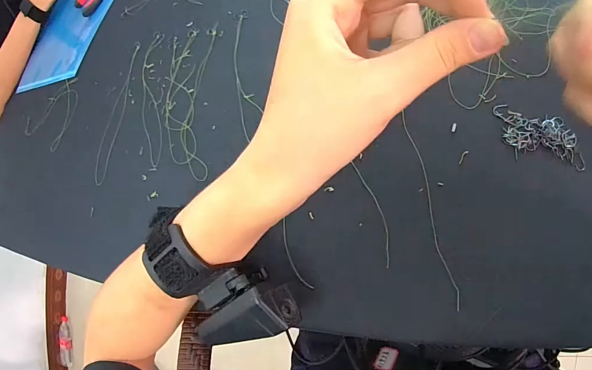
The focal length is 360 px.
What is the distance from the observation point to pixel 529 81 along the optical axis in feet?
0.68

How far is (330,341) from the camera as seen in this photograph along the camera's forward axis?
1.379 ft

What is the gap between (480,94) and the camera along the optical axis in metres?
0.22

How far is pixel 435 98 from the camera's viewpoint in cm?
22.6

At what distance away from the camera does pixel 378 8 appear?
0.14 metres

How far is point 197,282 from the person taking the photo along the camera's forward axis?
0.18 meters

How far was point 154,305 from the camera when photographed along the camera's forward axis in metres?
0.20

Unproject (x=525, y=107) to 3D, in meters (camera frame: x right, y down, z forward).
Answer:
(0.151, -0.057, 0.204)

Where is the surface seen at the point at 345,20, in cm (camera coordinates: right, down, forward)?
(1.6, -6.4, 12.8)

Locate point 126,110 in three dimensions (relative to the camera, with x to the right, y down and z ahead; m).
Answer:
(-0.172, -0.076, 0.324)

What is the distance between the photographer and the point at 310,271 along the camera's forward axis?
0.23 m

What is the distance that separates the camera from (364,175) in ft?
0.76
